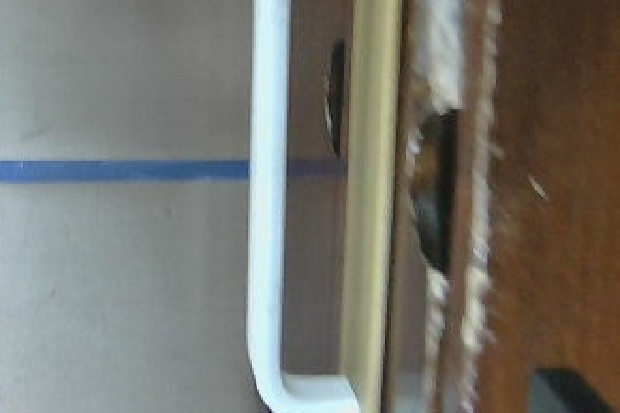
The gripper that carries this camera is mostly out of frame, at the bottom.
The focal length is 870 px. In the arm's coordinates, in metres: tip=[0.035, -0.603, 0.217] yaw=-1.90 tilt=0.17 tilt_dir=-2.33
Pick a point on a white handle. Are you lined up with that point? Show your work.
White handle: at (299, 398)
Where the gripper would land: (141, 119)
Error right in the image ≈ 0.028 m
Error up in the image ≈ -0.043 m
Image right, in the arm's axes = (cos(yaw), sin(yaw)) = (cos(-1.90), sin(-1.90)) = (-0.323, -0.946)
Image up, in the arm's axes = (-sin(yaw), cos(yaw)) = (0.946, -0.323)
Move = error right * image right + error up * image up = 0.028 * (-0.323, -0.946) + (-0.043) * (0.946, -0.323) = (-0.050, -0.013) m
Goal = tip + move = (0.035, -0.603) + (-0.050, -0.013) = (-0.015, -0.616) m
Distance to move = sqrt((-0.050)^2 + (-0.013)^2) = 0.052 m
Lined up (within 0.02 m)? 0.052 >= 0.02, so no
